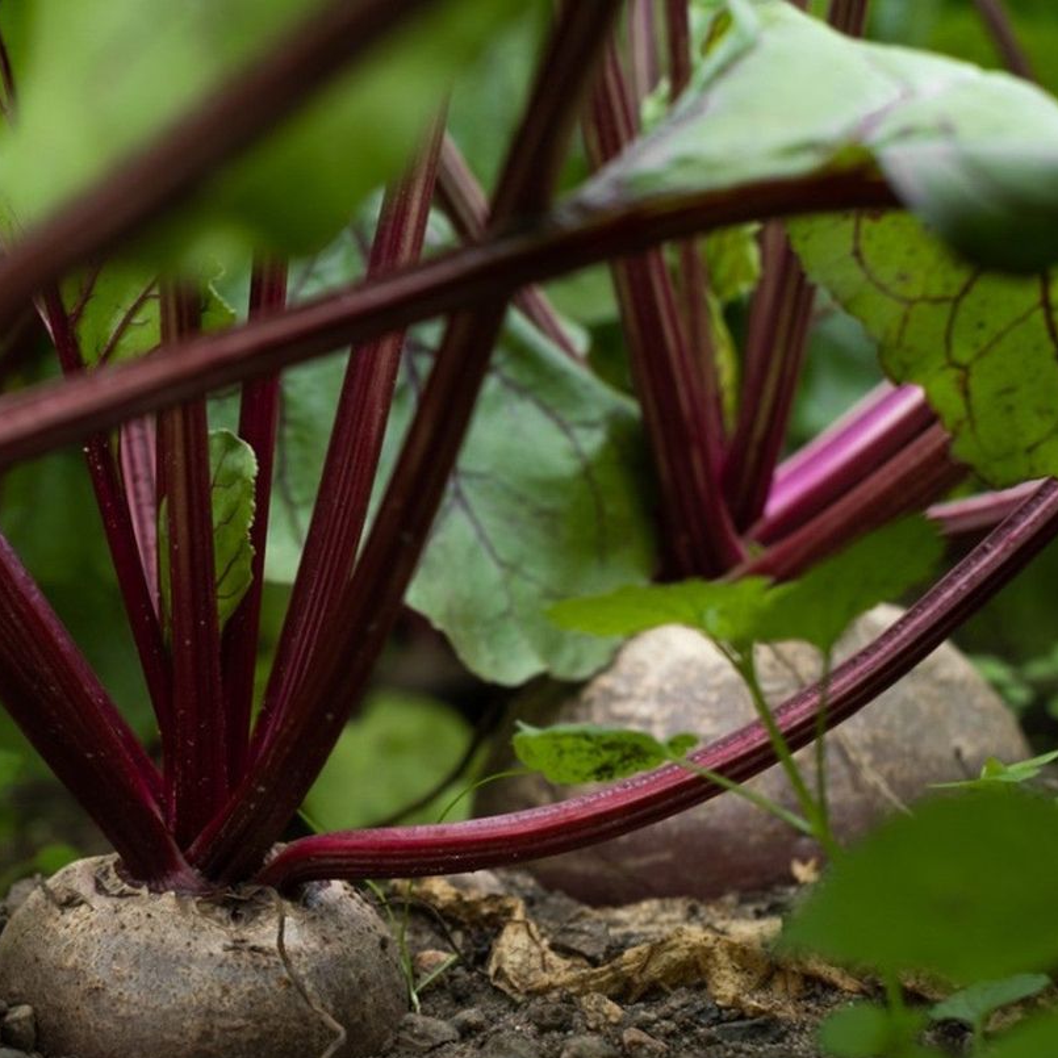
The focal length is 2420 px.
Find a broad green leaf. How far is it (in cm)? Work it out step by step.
Location: (498, 494)
Endpoints: (296, 296), (613, 647)
Size in pixels = sqrt((613 - 296)^2 + (647 - 296)^2) = 473 px
True size ≈ 9.9 cm
Distance from the camera = focal length * true size / size in pixels = 2420 * 9.9 / 473 = 50.7 cm
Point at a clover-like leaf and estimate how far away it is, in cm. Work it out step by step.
Location: (594, 751)
Endpoints: (511, 747), (695, 747)
Size in pixels = 695 - 511 = 184 px
True size ≈ 2.9 cm
Distance from the camera = focal length * true size / size in pixels = 2420 * 2.9 / 184 = 38.1 cm
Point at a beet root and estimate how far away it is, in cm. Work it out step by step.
Location: (714, 707)
Endpoints: (481, 812), (1006, 713)
Size in pixels = sqrt((1006 - 481)^2 + (812 - 713)^2) = 534 px
True size ≈ 10.6 cm
Distance from the camera = focal length * true size / size in pixels = 2420 * 10.6 / 534 = 48.0 cm
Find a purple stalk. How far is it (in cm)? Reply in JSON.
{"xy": [101, 404], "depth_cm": 30.4}
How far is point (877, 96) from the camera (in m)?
0.316
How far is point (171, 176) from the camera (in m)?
0.284
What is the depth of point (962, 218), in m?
0.300
